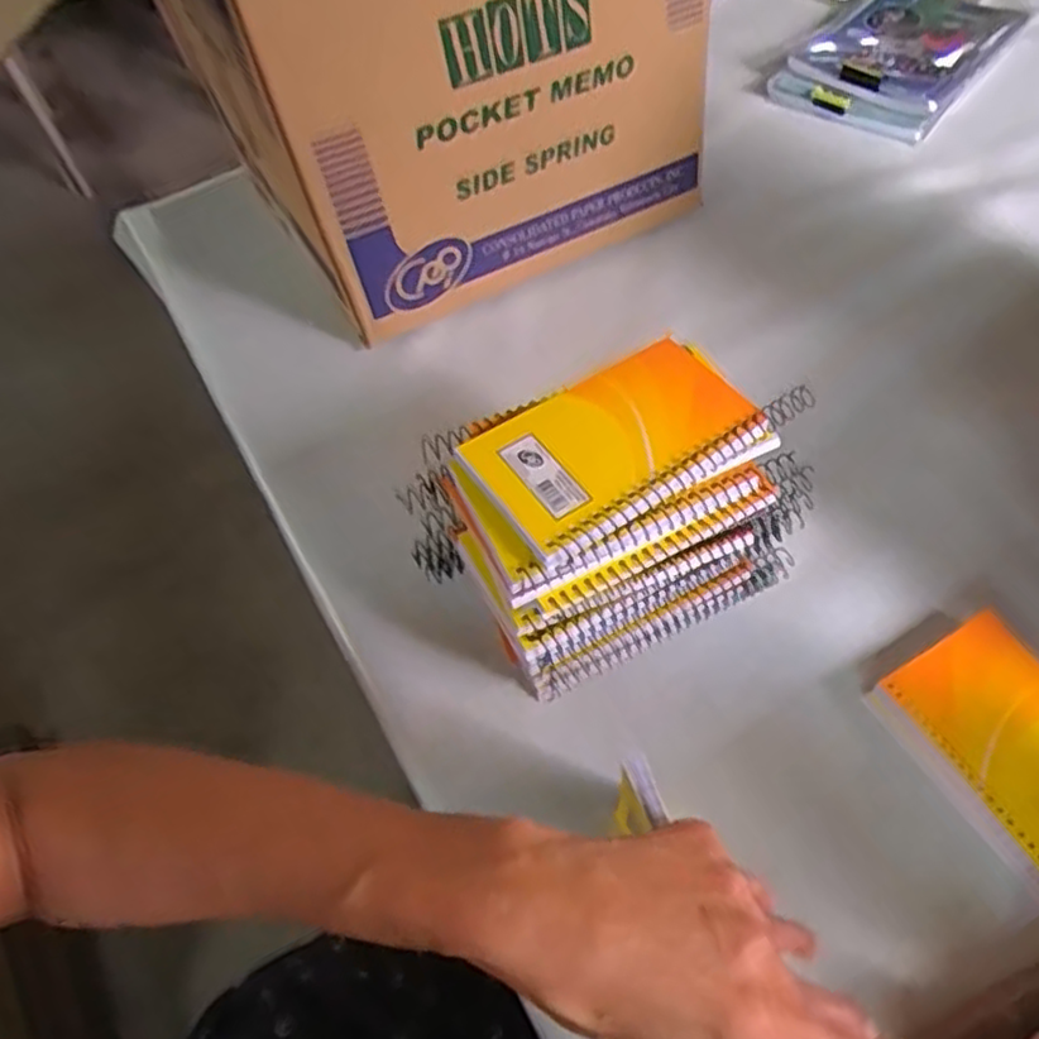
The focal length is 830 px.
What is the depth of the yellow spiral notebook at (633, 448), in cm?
39.5
